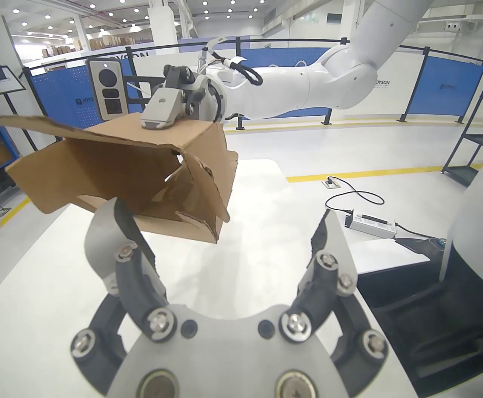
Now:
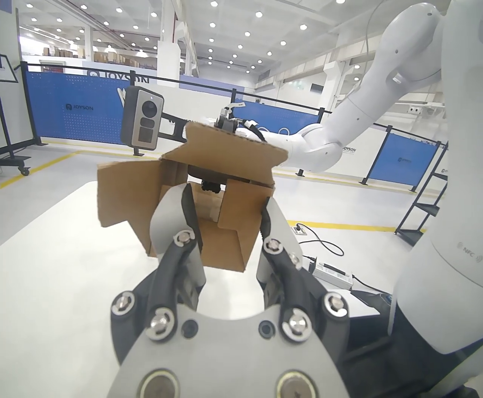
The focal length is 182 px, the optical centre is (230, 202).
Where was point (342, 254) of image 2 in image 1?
[382, 202]
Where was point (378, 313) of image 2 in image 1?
[428, 259]
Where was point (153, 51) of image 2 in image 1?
[145, 22]
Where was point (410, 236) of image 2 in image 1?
[460, 173]
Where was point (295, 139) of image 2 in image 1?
[313, 70]
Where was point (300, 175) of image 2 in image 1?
[326, 123]
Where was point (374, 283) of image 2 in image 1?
[421, 229]
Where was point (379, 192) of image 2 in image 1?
[421, 128]
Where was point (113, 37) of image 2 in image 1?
[103, 19]
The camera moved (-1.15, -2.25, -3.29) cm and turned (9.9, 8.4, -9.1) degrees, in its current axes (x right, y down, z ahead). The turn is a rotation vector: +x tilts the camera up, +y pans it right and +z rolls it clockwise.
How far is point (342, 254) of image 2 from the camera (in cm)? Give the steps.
Same point in image 1: (382, 202)
Lens distortion: too large to triangulate
Depth by eye ≈ 153.5 cm
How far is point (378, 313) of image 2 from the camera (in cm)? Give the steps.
Same point in image 1: (428, 259)
Lens distortion: too large to triangulate
Depth by eye ≈ 62.4 cm
